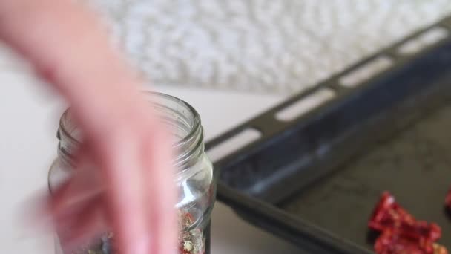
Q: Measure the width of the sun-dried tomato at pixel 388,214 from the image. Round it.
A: Roughly 2 cm.
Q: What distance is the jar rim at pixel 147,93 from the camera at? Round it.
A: Roughly 40 cm.
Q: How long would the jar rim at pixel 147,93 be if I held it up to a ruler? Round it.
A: Roughly 7 cm.
